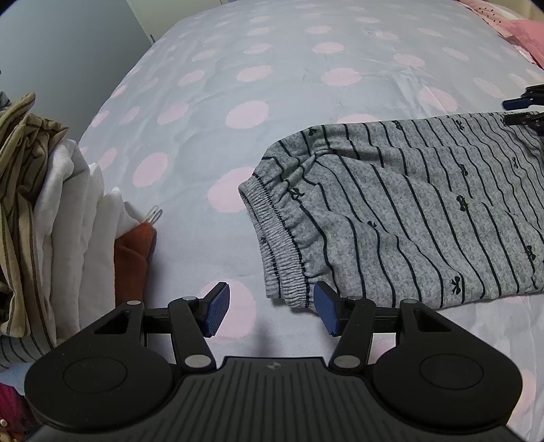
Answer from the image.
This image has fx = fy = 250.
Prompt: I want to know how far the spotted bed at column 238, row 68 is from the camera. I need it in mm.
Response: Around 460 mm

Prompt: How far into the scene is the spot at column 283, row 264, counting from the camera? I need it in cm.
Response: Around 21.1 cm

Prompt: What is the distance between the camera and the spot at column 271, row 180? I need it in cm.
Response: Around 24.1 cm

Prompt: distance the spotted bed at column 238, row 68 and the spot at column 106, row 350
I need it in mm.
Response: Around 553 mm

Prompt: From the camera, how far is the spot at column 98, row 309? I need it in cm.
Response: Around 18.3 cm

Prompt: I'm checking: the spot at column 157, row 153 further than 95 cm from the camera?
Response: No

